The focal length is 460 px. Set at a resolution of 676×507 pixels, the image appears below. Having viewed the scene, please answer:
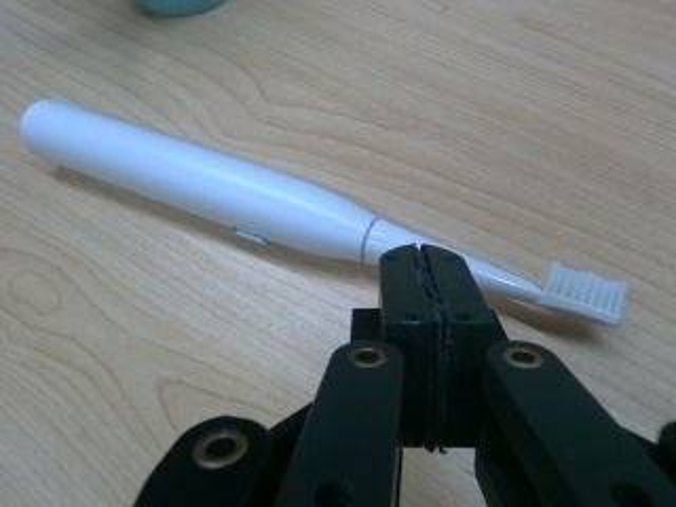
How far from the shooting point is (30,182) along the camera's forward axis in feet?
0.68

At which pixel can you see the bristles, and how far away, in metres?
[590, 290], 0.134 metres

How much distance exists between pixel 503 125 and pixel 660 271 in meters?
0.08

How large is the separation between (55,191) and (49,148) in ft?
0.07

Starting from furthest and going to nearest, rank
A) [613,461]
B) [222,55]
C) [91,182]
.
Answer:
[222,55]
[91,182]
[613,461]

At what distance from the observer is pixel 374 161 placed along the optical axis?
0.611 ft

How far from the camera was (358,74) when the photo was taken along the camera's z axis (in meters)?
0.21

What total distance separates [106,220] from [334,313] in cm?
10.2

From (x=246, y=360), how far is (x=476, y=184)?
106mm

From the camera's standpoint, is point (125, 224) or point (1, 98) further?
point (1, 98)

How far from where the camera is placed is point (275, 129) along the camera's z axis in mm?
202

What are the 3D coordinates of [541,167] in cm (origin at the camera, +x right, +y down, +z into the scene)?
(8.0, -3.4, 17.4)

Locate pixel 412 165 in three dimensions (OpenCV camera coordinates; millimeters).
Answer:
(31, -35, 183)

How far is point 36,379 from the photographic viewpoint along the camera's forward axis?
16.2 centimetres

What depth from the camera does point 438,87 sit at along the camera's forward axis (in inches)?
7.93

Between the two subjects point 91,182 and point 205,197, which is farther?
point 91,182

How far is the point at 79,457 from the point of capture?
0.484ft

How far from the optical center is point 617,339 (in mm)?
139
